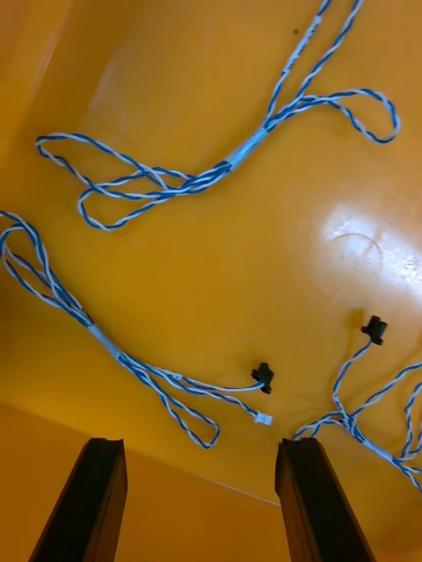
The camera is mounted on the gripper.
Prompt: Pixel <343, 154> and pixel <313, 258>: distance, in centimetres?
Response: ~4.6cm

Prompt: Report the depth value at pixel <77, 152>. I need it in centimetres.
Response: ~13.6cm

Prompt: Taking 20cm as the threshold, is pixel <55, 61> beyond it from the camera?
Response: no

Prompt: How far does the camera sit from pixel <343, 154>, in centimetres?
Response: ~14.6cm

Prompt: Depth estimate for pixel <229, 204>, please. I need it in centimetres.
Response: ~14.7cm

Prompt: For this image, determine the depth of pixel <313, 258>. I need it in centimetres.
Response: ~15.7cm

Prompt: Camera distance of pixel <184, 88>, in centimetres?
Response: ~13.4cm

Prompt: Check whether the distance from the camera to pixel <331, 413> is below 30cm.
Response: yes

